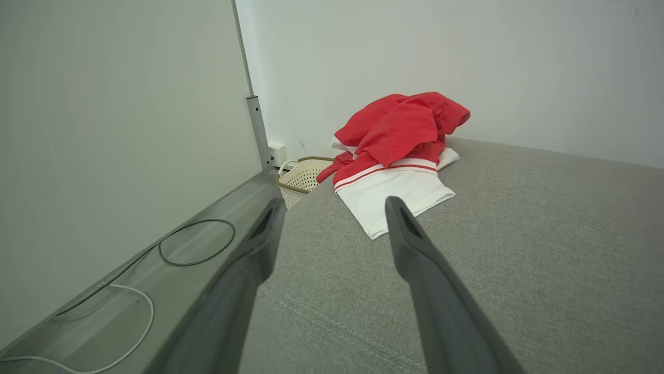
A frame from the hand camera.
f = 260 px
(1) Please report the distance between the lens and the garment at (400, 135). Use centimeters.
Solution: 33.9
(2) Please report the distance between the lens and the point at (195, 170). Use centimeters.
Solution: 76.0
(3) Please report the distance between the lens and the point at (300, 288). Use centimeters.
Solution: 25.2
(4) Please report the distance between the lens and the point at (346, 42). Use centimeters.
Solution: 70.4
(5) Please report the distance between the lens and the point at (83, 226). Use centimeters.
Solution: 53.7
